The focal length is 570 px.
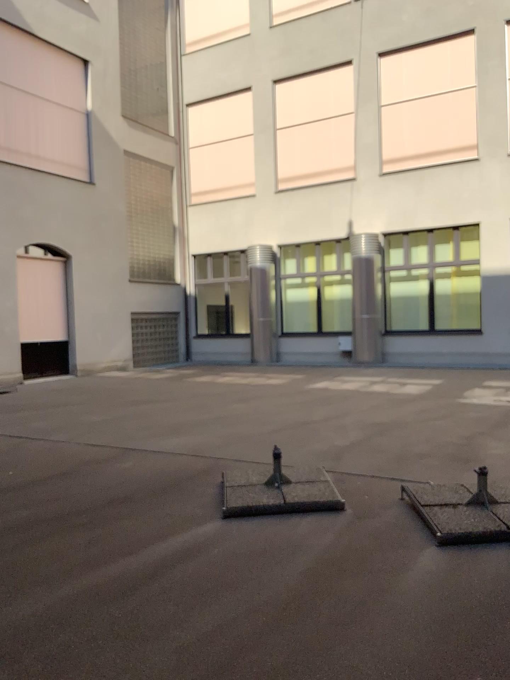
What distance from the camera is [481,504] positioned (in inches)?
146

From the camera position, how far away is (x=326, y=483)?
14.7 feet

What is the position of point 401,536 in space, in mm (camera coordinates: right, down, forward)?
(899, 1231, 3555)

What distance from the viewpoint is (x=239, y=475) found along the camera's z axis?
16.0ft

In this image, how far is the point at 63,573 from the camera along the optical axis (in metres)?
3.26

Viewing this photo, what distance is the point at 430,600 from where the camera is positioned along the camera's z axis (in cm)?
280

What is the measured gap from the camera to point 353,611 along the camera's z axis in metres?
2.73

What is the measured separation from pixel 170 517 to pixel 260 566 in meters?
1.03

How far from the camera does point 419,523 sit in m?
3.73

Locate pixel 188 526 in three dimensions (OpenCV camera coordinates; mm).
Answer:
(-458, 1276, 3893)

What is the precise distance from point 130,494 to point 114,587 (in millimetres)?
1509

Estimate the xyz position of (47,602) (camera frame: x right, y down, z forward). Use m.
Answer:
(-1.07, 1.36, 2.94)

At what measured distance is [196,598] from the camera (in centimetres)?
292

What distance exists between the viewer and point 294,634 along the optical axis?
256 cm
